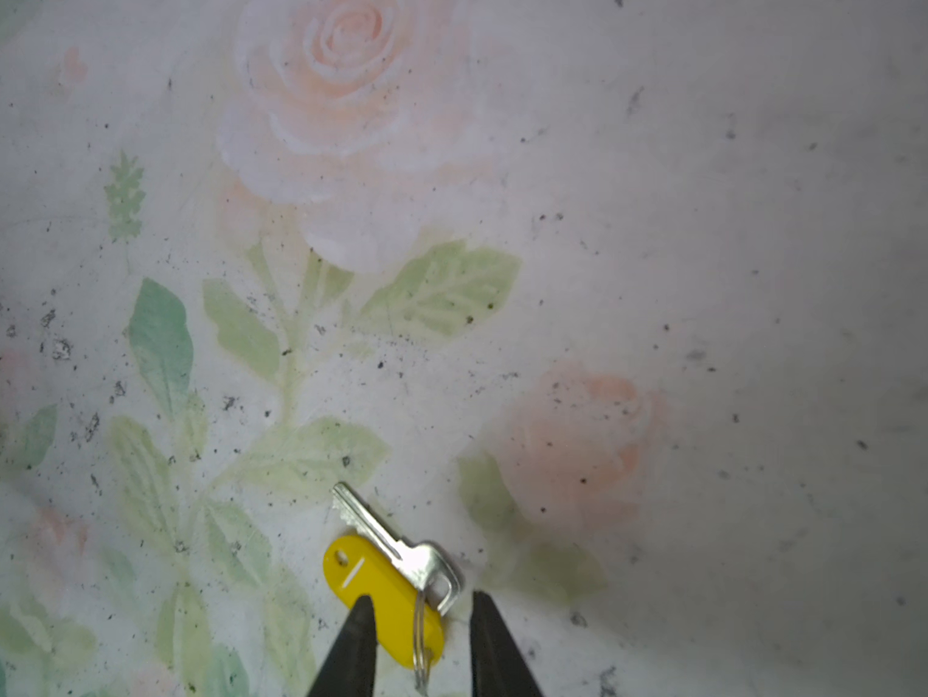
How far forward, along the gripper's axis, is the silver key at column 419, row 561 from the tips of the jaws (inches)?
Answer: Around 1.3in.
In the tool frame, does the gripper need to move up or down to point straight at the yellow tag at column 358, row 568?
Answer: Down.
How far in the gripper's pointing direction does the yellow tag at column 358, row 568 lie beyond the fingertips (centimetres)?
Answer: Around 3.6cm.
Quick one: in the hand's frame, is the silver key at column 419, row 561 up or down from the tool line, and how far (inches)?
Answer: Down 0.9in.
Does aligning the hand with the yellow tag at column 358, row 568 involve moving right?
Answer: No.
